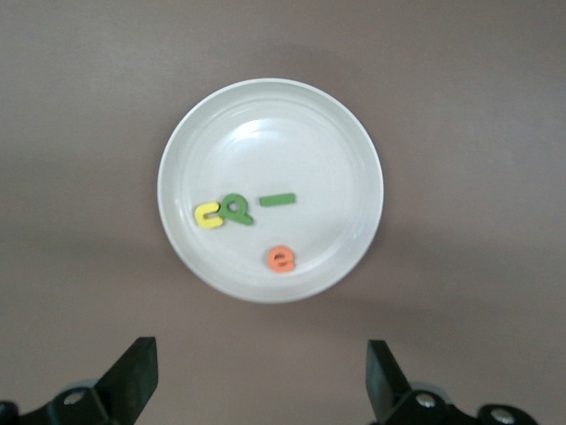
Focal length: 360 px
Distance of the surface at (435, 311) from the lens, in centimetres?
35.6 cm.
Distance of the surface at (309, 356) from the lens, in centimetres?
36.8 cm.
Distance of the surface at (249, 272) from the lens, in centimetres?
34.6 cm.
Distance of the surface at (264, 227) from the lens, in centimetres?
34.2 cm.
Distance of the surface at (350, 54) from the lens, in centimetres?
31.6 cm.
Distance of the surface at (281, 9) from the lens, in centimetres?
31.1 cm.
